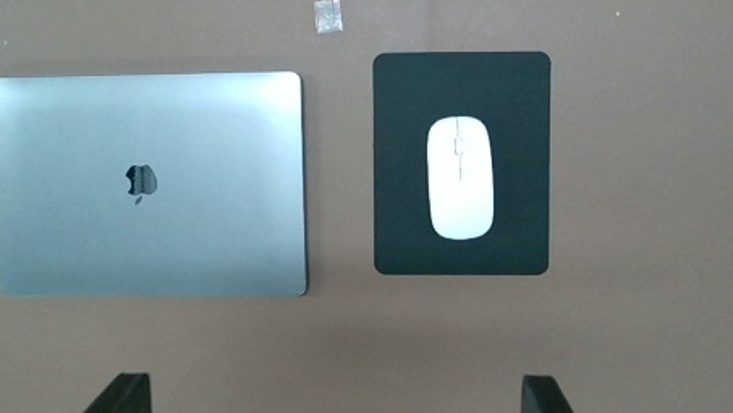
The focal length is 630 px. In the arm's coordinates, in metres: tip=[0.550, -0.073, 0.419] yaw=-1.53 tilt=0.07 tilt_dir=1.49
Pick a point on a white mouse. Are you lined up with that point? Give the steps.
White mouse: at (460, 170)
Spot straight below the gripper: (397, 182)
Error right in the image ~ 0.058 m
Error up in the image ~ 0.011 m
Image right, in the arm's axes = (cos(yaw), sin(yaw)) = (cos(-1.53), sin(-1.53)) = (0.041, -0.999)
Image up, in the arm's axes = (-sin(yaw), cos(yaw)) = (0.999, 0.041)
Move = error right * image right + error up * image up = 0.058 * (0.041, -0.999) + 0.011 * (0.999, 0.041) = (0.013, -0.057) m
New position = tip + move = (0.550, -0.073) + (0.013, -0.057) = (0.563, -0.130) m
Length of the move = sqrt(0.013**2 + (-0.057)**2) = 0.058 m
Lined up (within 0.02 m)? 0.058 >= 0.02, so no
